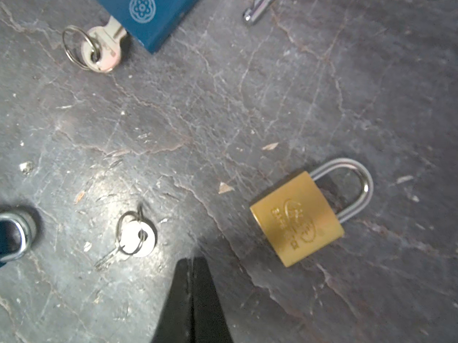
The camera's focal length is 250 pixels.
Is the gold padlock found to the left or right of the key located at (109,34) in this wrist-cam image? Answer in JSON.
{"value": "right"}
To get the key onto the gold padlock, is the required image direction down or up? Answer in JSON.
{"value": "down"}
